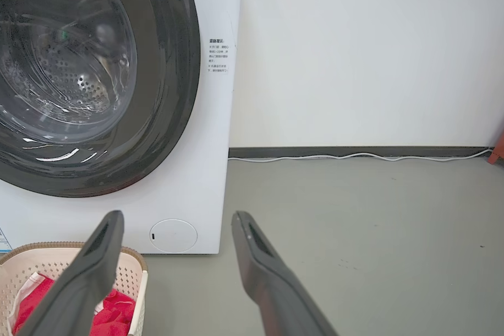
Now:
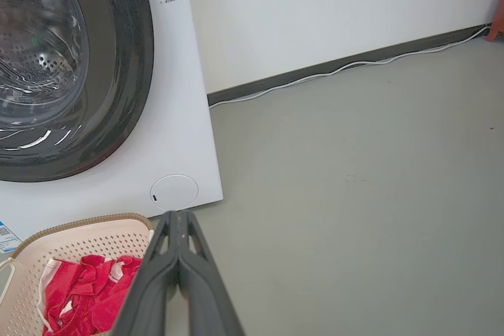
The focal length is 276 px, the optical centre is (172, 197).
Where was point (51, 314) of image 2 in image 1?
[20, 330]
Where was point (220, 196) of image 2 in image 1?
[216, 250]
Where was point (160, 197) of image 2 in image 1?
[158, 237]
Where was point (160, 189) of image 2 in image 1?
[160, 229]
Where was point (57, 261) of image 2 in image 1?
[41, 276]
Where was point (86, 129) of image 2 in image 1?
[109, 158]
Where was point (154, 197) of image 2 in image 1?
[152, 235]
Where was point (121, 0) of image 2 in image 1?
[175, 59]
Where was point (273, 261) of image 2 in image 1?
[256, 329]
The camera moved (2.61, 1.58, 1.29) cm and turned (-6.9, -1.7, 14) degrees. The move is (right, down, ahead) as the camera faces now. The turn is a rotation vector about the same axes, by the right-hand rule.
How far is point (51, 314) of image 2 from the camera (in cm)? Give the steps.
In image 1: (20, 330)
Lens distortion: small
With the camera's turn undone = (20, 330) rotated by (6.9, 1.7, -14) degrees = (68, 319)
Shift in x = 68 - 51 = 17 px
Pixels from centre = 68 - 172 = -104 px
Depth = (focal length * move right - pixels from centre * move ahead) / shift = (276 * 2.61 - (-104) * 1.29) / 17 = (720.36 - (-134.16)) / 17 = 854.52 / 17 = 50.3 cm
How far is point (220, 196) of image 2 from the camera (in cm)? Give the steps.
In image 1: (216, 250)
Lens distortion: small
With the camera's turn undone = (216, 250) rotated by (6.9, 1.7, -14) degrees = (231, 204)
Shift in x = 231 - 220 = 11 px
Pixels from centre = 231 - 172 = 59 px
Depth = (focal length * move right - pixels from centre * move ahead) / shift = (276 * 2.61 - 59 * 1.29) / 11 = (720.36 - 76.11) / 11 = 644.25 / 11 = 58.6 cm
